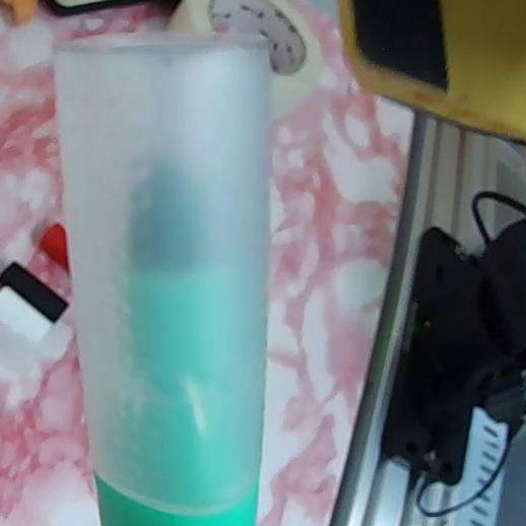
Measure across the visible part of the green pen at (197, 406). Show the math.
Real size ≈ 1.3 cm
Edge pixels: (86, 406), (263, 406)
Size in pixels = 263 − 86 = 177 px
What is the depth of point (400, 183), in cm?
53.2
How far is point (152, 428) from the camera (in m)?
0.05
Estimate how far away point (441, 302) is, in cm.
45.9
